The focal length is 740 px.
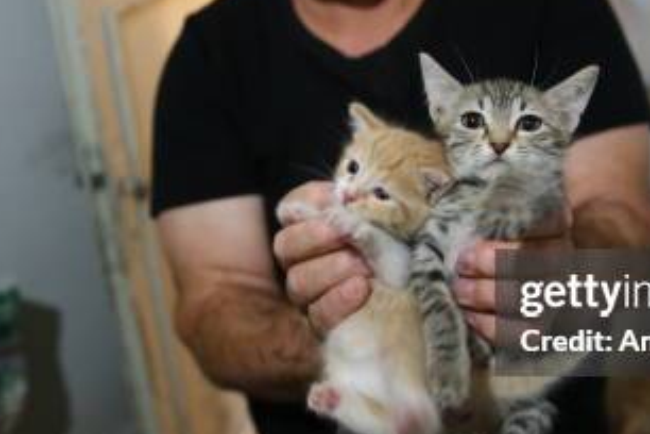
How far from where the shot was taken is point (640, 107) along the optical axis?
0.74m

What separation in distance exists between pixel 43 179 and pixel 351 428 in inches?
59.0

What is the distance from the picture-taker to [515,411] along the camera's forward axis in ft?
2.09

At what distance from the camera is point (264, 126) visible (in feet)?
2.39

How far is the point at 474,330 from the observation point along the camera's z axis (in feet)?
1.90

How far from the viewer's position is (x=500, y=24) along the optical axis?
63cm

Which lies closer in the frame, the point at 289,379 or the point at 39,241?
the point at 289,379

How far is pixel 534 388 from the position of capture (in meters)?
0.63

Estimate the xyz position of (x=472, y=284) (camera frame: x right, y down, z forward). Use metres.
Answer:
(0.11, 0.05, 0.56)

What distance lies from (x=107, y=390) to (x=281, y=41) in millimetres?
1824

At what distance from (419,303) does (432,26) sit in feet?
0.77

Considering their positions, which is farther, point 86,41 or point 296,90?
point 86,41

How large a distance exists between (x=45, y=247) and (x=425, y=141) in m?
1.64

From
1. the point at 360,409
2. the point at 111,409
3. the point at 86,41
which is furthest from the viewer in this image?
the point at 111,409

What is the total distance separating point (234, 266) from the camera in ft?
2.75

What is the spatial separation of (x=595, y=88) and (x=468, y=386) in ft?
0.92

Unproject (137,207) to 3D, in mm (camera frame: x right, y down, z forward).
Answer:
(-359, -21, 1457)

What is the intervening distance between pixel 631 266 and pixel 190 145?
0.50 m

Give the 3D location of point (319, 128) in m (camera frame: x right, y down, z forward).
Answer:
(0.00, -0.08, 0.66)

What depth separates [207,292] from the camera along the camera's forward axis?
0.87m

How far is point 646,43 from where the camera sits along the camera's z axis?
926 mm

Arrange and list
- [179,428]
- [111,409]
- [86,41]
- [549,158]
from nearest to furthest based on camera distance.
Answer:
[549,158] → [86,41] → [179,428] → [111,409]

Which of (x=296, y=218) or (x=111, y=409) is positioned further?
(x=111, y=409)
